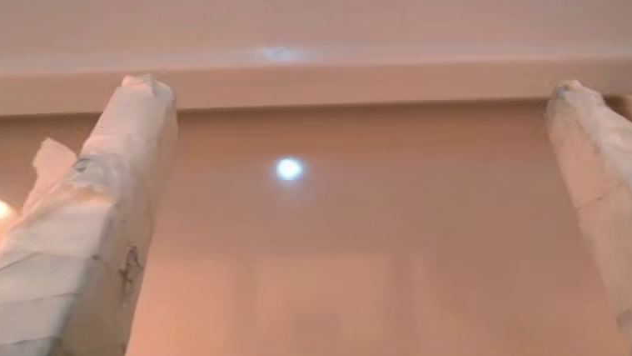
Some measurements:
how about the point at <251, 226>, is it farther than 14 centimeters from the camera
Yes
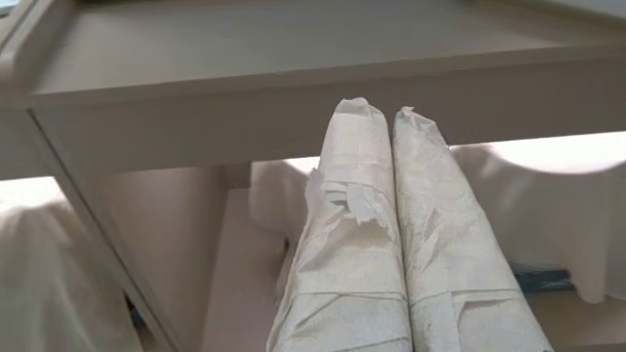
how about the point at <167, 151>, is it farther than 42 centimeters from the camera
Yes
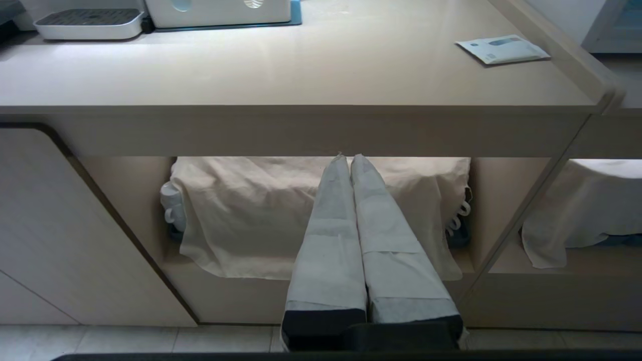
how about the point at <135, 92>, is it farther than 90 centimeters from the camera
No
